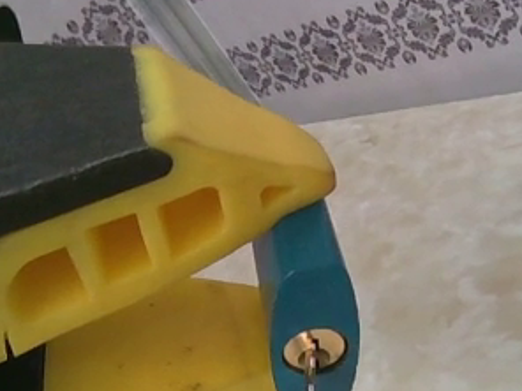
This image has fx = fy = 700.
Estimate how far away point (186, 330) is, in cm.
13.8
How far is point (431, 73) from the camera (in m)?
0.653
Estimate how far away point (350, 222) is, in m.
0.588
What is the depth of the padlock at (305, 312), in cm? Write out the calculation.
Physical span: about 1.4 cm
Edge pixels: (269, 318), (354, 305)
Apparent span = sqrt((354 - 269)^2 + (318 - 305)^2) = 86 px
Depth = focal length * physical span / apparent span = 700 * 1.4 / 86 = 11.4 cm
